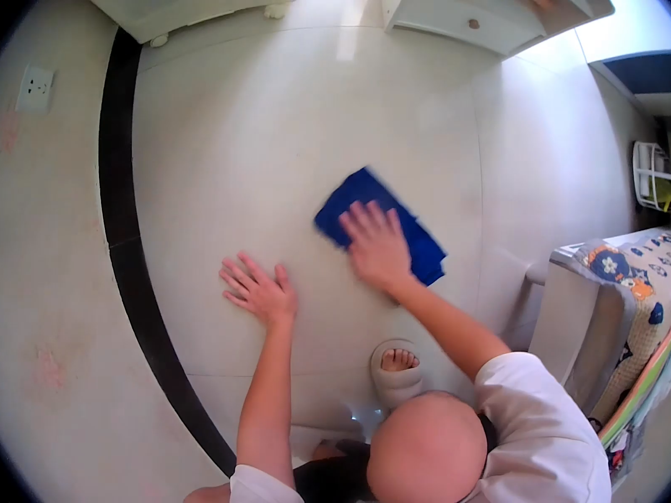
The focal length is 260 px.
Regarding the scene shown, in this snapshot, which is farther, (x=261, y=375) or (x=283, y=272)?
(x=283, y=272)

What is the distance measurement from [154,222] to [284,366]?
16.68 inches

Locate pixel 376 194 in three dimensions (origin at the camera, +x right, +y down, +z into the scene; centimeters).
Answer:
(7.9, -11.0, 49.0)

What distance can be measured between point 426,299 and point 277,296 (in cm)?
28.3

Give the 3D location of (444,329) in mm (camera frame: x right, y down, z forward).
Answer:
(184, 132, 397)

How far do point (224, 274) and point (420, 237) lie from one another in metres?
0.419

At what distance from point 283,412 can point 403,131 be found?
1.864 ft

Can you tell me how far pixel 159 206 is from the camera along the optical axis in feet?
1.575

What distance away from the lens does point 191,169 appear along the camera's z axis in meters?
0.470

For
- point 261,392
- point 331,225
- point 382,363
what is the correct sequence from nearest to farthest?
point 261,392
point 331,225
point 382,363

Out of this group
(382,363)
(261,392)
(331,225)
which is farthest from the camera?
(382,363)

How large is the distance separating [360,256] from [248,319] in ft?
0.939

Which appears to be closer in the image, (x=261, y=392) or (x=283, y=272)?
(x=261, y=392)

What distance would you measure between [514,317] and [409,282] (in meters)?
0.440

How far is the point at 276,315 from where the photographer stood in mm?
490

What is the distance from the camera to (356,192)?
489 millimetres

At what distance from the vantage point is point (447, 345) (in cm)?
39.2

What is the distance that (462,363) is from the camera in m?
0.369

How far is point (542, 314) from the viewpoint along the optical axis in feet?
1.308

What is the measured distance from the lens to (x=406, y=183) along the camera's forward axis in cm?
49.9

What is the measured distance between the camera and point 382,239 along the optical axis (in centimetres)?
49.5

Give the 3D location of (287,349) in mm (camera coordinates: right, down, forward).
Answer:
(-93, 188, 466)

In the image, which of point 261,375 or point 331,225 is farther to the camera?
point 331,225
